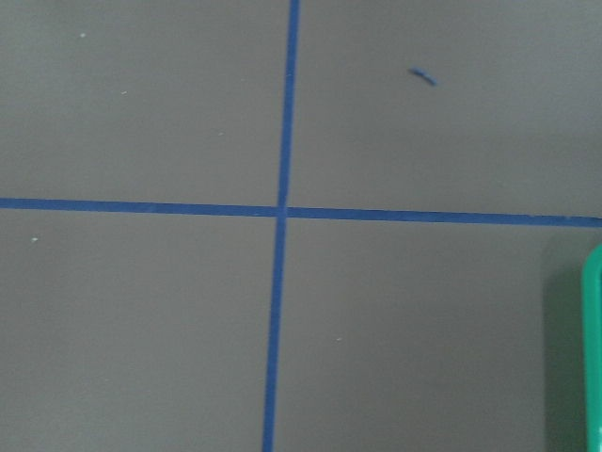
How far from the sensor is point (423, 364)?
0.402 meters

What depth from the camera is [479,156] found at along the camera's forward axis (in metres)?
0.415

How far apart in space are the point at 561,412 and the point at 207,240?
36.2 cm

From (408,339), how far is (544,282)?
0.136m

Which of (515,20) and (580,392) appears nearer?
(580,392)

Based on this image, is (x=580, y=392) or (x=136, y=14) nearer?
(x=580, y=392)

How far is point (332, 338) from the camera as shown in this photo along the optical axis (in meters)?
0.405

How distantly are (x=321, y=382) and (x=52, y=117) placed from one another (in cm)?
36.3

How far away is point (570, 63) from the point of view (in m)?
0.419

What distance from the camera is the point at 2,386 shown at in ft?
1.340

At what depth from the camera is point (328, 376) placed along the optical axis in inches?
15.88

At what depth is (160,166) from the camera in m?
0.420

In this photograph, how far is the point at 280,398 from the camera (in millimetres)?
403

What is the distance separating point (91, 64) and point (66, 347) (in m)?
0.274

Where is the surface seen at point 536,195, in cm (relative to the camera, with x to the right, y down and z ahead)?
(22.2, -3.1, 41.1)

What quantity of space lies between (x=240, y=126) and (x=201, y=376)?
0.781 feet

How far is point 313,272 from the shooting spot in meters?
0.410

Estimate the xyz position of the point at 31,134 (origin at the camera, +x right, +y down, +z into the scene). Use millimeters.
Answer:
(-263, -91, 425)

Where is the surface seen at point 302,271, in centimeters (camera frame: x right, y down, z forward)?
(0.1, 4.1, 41.0)

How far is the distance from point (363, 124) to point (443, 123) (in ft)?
0.250
